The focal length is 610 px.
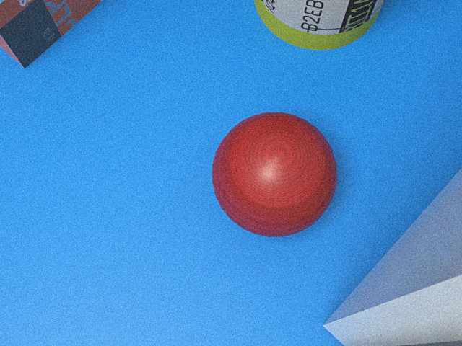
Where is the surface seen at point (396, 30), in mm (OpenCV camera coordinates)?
(80, -69, 297)

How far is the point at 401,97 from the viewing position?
286 mm

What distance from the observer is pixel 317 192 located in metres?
0.230

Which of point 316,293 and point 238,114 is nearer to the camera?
point 316,293

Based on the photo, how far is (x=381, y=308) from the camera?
158mm

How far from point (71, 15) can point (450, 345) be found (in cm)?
22.7

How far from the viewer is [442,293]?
11.5 cm

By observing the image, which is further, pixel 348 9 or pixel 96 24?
pixel 96 24

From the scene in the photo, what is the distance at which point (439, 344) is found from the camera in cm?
14.7

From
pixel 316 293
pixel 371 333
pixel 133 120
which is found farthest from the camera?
pixel 133 120

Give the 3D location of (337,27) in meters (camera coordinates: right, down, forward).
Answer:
(0.047, -0.065, 0.273)

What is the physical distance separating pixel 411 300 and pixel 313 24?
0.548ft

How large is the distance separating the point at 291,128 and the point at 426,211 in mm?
69

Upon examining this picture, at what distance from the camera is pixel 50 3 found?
27.1 cm

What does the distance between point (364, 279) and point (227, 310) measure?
2.30 inches

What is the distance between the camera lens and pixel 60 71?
0.951ft

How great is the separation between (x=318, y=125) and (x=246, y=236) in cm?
6.2

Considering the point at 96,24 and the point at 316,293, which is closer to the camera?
the point at 316,293

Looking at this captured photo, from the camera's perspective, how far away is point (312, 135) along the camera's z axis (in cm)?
23.3

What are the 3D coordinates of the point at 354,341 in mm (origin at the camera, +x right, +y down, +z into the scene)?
(45, 62, 225)

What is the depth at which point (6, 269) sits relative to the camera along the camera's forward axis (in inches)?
10.34

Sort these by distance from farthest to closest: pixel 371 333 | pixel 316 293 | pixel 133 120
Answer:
pixel 133 120
pixel 316 293
pixel 371 333

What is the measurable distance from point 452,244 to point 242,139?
0.112 m
